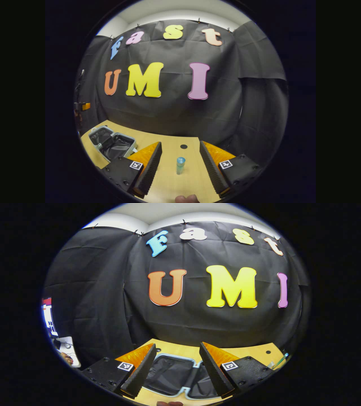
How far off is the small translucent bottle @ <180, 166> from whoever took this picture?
0.332 m
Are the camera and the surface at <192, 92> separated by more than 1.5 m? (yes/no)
No
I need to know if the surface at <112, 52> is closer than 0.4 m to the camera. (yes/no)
No
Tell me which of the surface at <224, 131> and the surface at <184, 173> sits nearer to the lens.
The surface at <184, 173>
